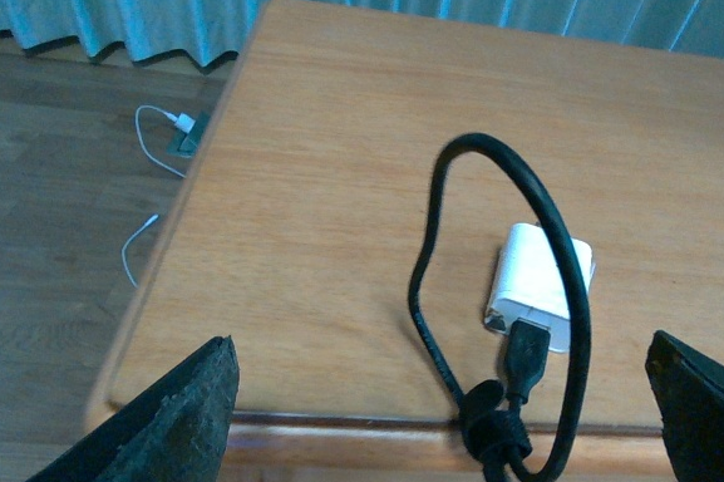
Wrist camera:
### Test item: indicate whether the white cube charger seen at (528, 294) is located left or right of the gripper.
right

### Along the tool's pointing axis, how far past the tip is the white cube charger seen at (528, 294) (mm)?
82 millimeters

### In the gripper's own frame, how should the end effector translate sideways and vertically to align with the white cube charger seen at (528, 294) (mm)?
right by 46 millimeters; down by 39 millimeters

